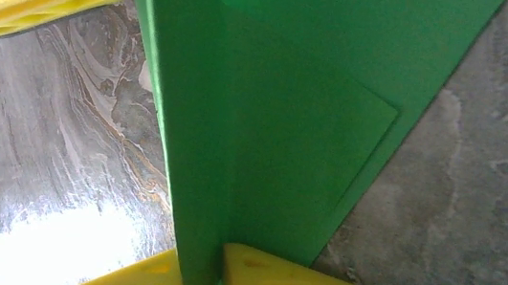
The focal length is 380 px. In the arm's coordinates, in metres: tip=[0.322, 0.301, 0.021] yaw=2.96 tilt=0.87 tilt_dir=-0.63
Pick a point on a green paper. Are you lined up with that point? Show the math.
Green paper: at (311, 21)
Where the gripper would land if it went straight down: (231, 253)
Error right in the image ~ 0.026 m
Error up in the image ~ 0.056 m
Image right, in the arm's axes = (cos(yaw), sin(yaw)) = (cos(2.96), sin(2.96)) = (-0.984, 0.181)
Image up, in the arm's axes = (-sin(yaw), cos(yaw)) = (-0.181, -0.984)
Move = error right * image right + error up * image up = 0.026 * (-0.984, 0.181) + 0.056 * (-0.181, -0.984) = (-0.036, -0.050) m
New position = tip + move = (0.322, 0.301) + (-0.036, -0.050) = (0.286, 0.251) m
Distance to move = sqrt((-0.036)**2 + (-0.050)**2) = 0.062 m
Lined up (within 0.02 m)? 0.062 >= 0.02, so no
